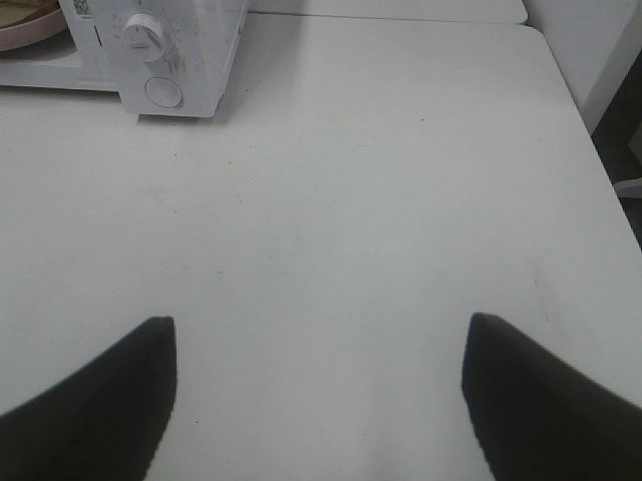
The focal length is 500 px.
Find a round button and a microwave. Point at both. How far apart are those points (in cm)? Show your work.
Round button: pixel (164, 92), depth ≈ 49.7 cm
Microwave: pixel (164, 54), depth ≈ 45.4 cm
Difference in the image plane ≈ 2.7 cm
Depth difference = 49.7 − 45.4 = 4.3 cm
Straight-line distance = √(difference in the image plane² + depth difference²) = √(2.7² + 4.3²) = 5.1 cm
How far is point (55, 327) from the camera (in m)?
0.39
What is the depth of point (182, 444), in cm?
33.5
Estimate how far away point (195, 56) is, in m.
0.46
